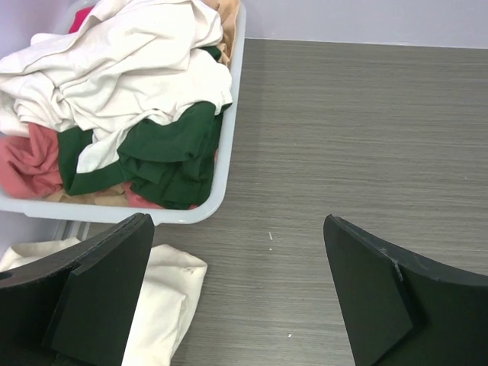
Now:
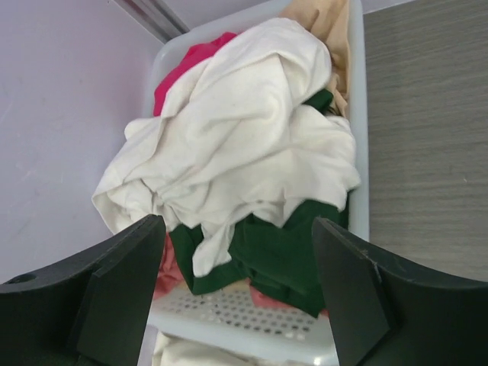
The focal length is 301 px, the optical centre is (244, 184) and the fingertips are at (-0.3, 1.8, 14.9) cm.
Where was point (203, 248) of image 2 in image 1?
[92, 147]
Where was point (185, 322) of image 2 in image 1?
[57, 205]
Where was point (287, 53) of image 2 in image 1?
[198, 4]
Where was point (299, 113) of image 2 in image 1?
[197, 52]
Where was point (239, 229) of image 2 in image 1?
[133, 130]
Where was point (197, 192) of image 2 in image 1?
[103, 91]
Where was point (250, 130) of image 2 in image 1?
[162, 46]
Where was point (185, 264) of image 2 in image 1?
[67, 167]
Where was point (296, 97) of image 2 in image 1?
[198, 38]
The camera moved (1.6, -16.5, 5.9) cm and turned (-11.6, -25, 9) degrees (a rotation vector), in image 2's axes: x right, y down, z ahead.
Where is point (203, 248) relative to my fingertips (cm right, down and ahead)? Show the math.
Match in image 1: (92, 147)
Lens distortion: small
With the camera's turn undone = (92, 147) rotated by (11.6, 25, -9) degrees = (224, 103)
Parallax in y = 103 - 248 = -145 px
Pixels from centre = 103 - 184 = -81 px
Depth = (focal length · move down - pixels from centre · move ahead) / parallax = (301 · (-16.5) - (-81) · 5.9) / (-145) = (-4966.5 - (-477.9)) / (-145) = -4488.6 / (-145) = 31.0 cm
Right of the camera = (x - centre x) · depth / focal length = (203 - 244) · 31.0 / 301 = -4.2 cm
Down from the camera = (y - centre y) · depth / focal length = (248 - 184) · 31.0 / 301 = 6.6 cm
From the fingertips = (right, down, depth) - fingertips = (-4.2, 6.6, 31.0) - (-0.3, 1.8, 14.9) = (-3.9, 4.8, 16.1) cm
Would the fingertips close on that exact spot? no
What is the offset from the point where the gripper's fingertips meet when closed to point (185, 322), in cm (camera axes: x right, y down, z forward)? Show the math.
Match in image 1: (57, 205)
Lens distortion: small
With the camera's turn undone = (57, 205) rotated by (11.6, 25, -9) degrees = (208, 160)
Parallax in y = 160 - 322 = -162 px
Pixels from centre = 160 - 184 = -24 px
Depth = (focal length · move down - pixels from centre · move ahead) / parallax = (301 · (-16.5) - (-24) · 5.9) / (-162) = (-4966.5 - (-141.6)) / (-162) = -4824.9 / (-162) = 29.8 cm
Right of the camera = (x - centre x) · depth / focal length = (185 - 244) · 29.8 / 301 = -5.8 cm
Down from the camera = (y - centre y) · depth / focal length = (322 - 184) · 29.8 / 301 = 13.7 cm
From the fingertips = (right, down, depth) - fingertips = (-5.8, 13.7, 29.8) - (-0.3, 1.8, 14.9) = (-5.5, 11.9, 14.9) cm
Would the fingertips close on that exact spot? no
